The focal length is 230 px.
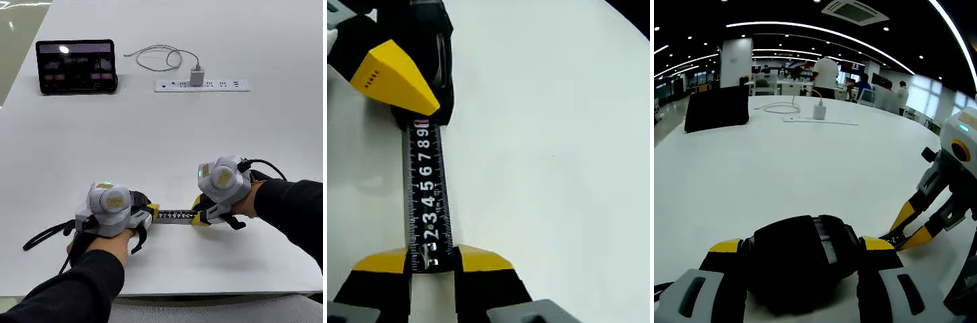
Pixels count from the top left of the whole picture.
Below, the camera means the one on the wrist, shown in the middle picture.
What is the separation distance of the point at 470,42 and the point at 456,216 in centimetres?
17.5

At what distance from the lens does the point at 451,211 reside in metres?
0.14

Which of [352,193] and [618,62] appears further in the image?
[618,62]

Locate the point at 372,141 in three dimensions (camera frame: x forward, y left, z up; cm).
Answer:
(15.2, 8.3, 1.4)

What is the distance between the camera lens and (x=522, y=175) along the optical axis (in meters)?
0.16

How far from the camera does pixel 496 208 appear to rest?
0.476 ft

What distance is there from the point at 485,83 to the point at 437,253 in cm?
14.0

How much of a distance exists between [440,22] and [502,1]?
0.23 m

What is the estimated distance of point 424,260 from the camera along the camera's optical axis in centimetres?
11.0

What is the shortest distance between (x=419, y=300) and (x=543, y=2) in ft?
1.28

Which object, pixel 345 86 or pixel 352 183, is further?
pixel 345 86

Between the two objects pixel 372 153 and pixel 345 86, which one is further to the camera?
pixel 345 86

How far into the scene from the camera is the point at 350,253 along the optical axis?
11.6cm

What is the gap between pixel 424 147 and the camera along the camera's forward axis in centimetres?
14.2

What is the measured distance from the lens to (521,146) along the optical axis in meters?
0.17

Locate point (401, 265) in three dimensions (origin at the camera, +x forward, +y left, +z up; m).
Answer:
(0.084, 0.033, -0.043)

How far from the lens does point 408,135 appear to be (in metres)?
0.14
